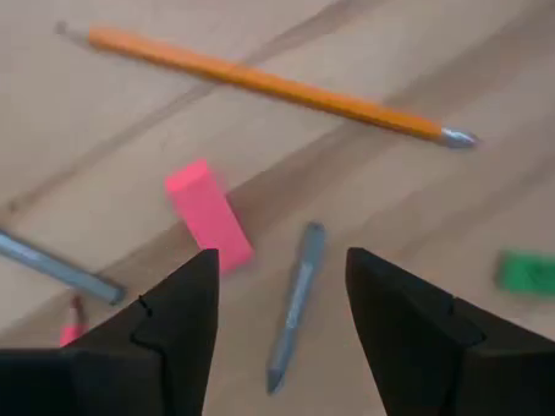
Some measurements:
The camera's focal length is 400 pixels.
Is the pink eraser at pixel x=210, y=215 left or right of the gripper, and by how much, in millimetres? Just about 28 mm left.
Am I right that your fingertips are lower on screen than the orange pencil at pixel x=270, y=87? Yes.
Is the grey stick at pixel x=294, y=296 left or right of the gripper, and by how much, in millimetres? Just about 11 mm right.
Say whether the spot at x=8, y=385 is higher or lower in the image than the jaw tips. The spot at x=8, y=385 is lower in the image.
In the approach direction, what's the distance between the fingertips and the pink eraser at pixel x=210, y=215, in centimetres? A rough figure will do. 7 cm.
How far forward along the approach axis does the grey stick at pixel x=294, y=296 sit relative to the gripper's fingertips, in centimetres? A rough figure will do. Around 7 cm forward.
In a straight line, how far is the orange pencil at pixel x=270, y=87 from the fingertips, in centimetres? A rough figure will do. Around 9 cm, I'd say.
